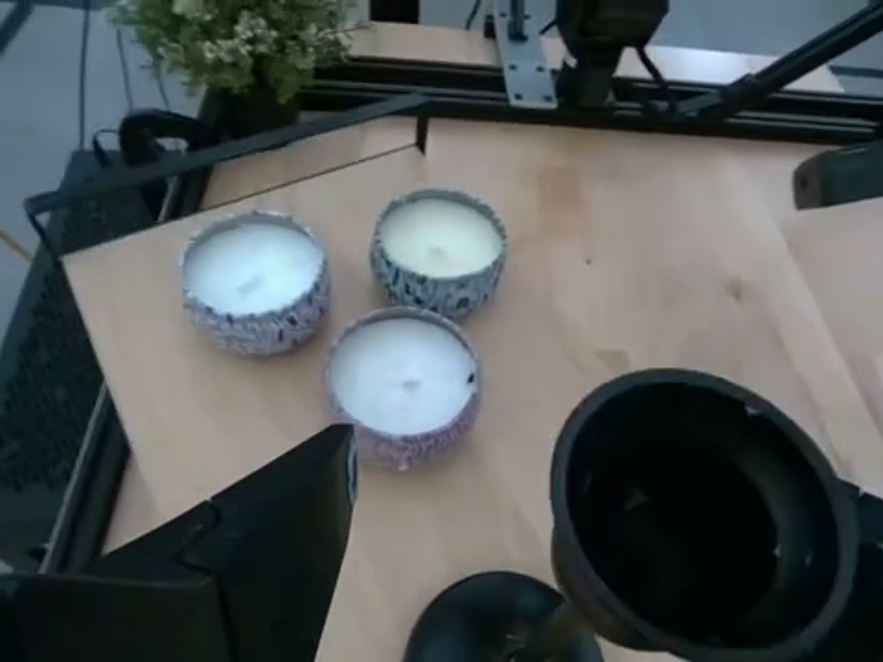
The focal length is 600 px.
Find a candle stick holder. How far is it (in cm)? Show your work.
Location: (256, 285)
Edges: (183, 283), (330, 283)
Apparent size = 330 - 183 = 147 px
Physical size ≈ 5.9 cm
Distance from the camera = focal length * physical size / apparent size = 600 * 5.9 / 147 = 24.1 cm
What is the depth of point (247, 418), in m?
0.244
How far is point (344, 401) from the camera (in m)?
0.219
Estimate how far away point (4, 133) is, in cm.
176.3
